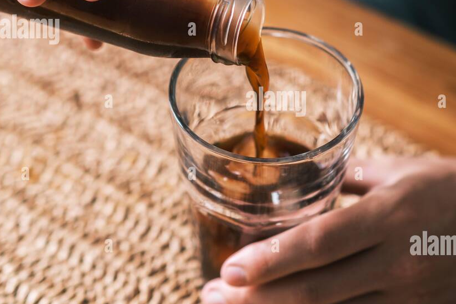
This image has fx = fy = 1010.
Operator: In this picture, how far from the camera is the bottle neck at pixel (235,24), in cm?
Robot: about 42.4 cm
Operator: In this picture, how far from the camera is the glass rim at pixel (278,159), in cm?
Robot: about 44.3 cm
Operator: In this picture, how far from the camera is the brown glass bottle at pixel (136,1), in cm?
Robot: about 42.5 cm
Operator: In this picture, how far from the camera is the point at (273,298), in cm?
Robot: about 48.5 cm
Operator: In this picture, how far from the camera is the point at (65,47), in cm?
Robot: about 63.1 cm
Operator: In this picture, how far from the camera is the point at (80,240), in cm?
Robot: about 52.9 cm
